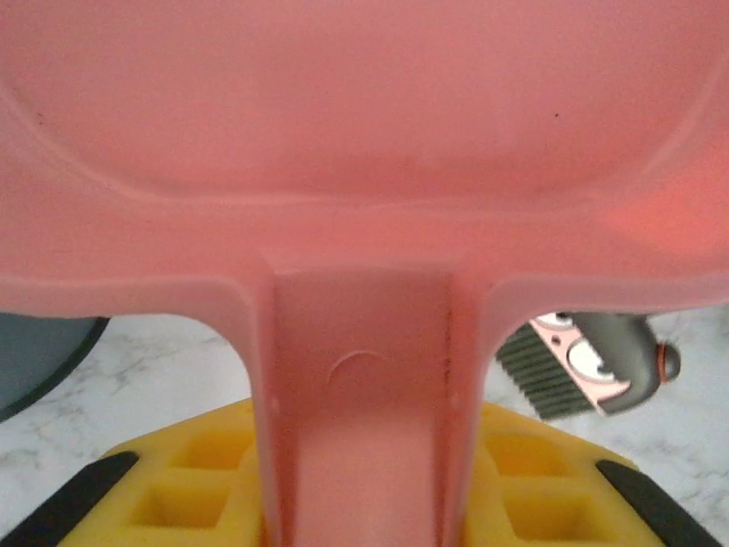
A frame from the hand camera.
The depth of the surface at (43, 345) is 26.4 cm.
The depth of the dustpan handle @ (362, 433) is 5.5 cm.
The depth of the brush @ (586, 364) is 31.8 cm.
The depth of the surface at (558, 154) is 7.6 cm.
The depth of the surface at (612, 407) is 31.9 cm.
